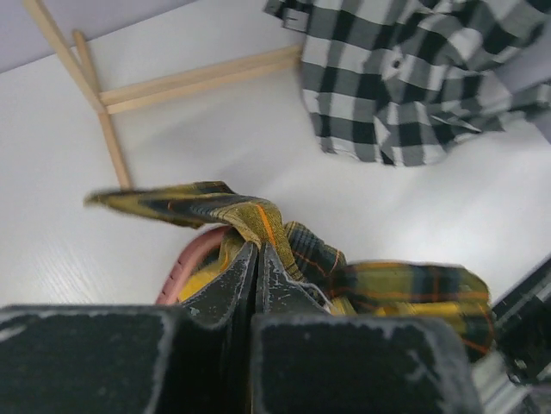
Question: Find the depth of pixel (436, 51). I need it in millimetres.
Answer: about 523 mm

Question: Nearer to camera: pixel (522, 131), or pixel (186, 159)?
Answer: pixel (186, 159)

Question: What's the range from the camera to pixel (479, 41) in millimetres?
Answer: about 490 mm

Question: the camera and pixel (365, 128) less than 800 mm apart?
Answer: yes

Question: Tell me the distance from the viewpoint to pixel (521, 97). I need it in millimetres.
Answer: about 511 mm

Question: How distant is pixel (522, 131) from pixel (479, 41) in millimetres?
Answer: about 240 mm

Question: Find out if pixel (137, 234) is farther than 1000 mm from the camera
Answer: no

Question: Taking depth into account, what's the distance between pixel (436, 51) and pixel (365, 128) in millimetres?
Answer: about 155 mm

